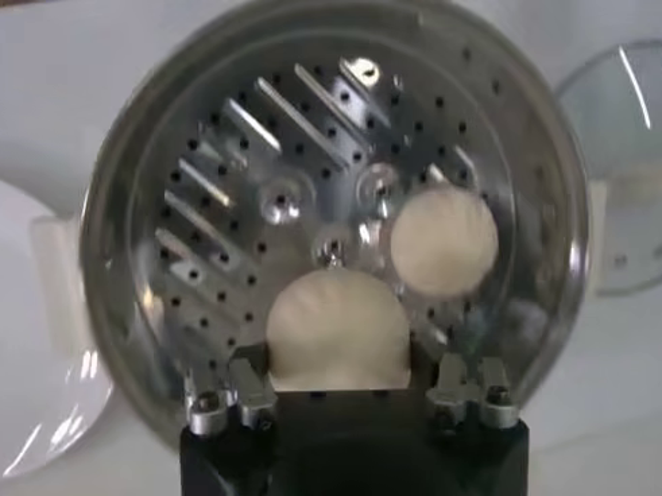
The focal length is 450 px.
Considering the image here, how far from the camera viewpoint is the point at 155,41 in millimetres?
406

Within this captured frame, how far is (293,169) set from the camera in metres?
0.31

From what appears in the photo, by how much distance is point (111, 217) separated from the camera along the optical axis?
245mm

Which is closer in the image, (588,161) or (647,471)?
(588,161)

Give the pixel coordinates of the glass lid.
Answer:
(657,162)

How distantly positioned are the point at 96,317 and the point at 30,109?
0.893ft

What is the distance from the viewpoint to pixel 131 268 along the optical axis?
28.5 cm

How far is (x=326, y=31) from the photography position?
0.920 feet

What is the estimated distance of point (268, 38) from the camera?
279 mm

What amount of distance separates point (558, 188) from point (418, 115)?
10.5cm

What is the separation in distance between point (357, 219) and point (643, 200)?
358 millimetres

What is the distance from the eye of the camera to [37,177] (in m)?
0.41

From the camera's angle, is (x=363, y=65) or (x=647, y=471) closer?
(x=363, y=65)

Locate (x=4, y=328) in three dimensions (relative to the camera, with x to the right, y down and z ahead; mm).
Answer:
(-322, 79, 431)

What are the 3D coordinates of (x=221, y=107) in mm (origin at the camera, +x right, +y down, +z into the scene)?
(-71, -91, 289)

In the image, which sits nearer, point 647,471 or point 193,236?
point 193,236

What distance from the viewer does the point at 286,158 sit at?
0.996ft

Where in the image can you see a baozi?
[339, 332]

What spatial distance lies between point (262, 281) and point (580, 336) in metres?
0.46
